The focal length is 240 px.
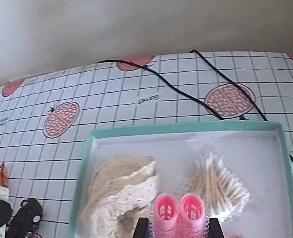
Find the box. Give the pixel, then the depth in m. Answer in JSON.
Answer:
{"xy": [290, 199], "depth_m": 0.198}

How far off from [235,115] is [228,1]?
0.223 metres

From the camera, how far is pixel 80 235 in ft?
0.813

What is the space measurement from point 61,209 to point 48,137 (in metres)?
0.127

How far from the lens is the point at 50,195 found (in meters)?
0.300

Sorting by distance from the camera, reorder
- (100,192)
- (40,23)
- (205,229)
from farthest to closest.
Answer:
(40,23)
(100,192)
(205,229)

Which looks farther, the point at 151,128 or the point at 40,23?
the point at 40,23

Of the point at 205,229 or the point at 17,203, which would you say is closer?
the point at 205,229

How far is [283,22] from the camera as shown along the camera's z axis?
0.379m

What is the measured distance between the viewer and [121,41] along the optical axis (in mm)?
490

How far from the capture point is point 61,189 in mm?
301

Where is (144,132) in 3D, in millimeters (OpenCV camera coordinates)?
(-3, 16, 291)

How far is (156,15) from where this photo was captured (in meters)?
0.433

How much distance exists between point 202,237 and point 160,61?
0.334 meters

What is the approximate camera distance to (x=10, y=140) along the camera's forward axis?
39.0 centimetres

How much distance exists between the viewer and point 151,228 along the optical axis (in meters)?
0.104

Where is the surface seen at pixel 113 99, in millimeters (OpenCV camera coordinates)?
(-51, -30, 374)

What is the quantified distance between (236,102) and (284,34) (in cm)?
22.1
